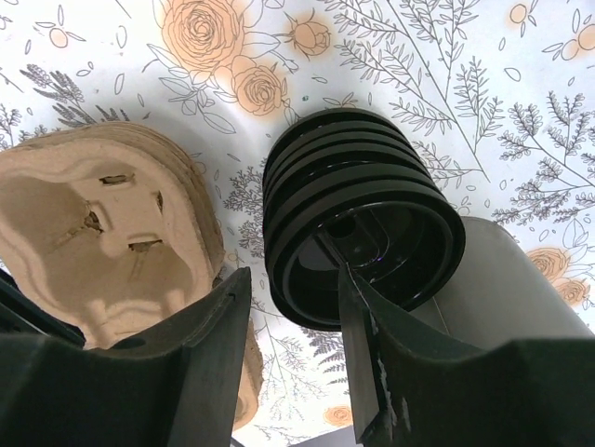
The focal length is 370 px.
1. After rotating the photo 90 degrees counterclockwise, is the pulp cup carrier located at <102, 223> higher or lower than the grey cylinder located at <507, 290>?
Lower
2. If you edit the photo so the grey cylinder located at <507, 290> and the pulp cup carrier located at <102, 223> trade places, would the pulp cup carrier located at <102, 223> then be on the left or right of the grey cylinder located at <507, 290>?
Right
